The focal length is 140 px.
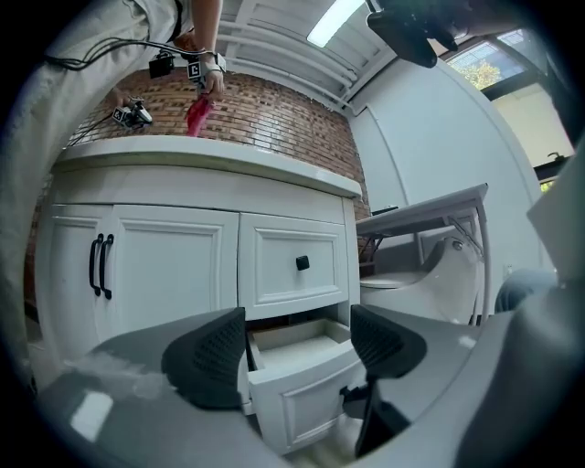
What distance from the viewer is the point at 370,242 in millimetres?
997

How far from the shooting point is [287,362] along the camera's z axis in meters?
0.247

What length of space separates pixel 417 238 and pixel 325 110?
169.7 centimetres

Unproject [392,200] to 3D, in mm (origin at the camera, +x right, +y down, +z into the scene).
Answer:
(862, -304, 1056)

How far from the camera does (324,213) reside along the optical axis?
0.372m

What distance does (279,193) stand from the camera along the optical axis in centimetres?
32.6

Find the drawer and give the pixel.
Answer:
[306,392]

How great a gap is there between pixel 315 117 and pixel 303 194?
1417mm

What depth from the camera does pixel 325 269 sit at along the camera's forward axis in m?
0.344

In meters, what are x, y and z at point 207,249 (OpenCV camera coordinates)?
(-0.165, 0.029, 0.236)

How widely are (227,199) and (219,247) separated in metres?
0.101

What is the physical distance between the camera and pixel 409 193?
0.925m

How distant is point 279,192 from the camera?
0.326 metres

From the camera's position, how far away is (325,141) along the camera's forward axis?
1.148 metres

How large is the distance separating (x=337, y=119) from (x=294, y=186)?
1739 mm

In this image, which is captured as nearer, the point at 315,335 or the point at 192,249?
the point at 192,249

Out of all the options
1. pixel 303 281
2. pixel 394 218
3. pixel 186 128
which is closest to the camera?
pixel 303 281

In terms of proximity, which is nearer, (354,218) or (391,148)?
(354,218)
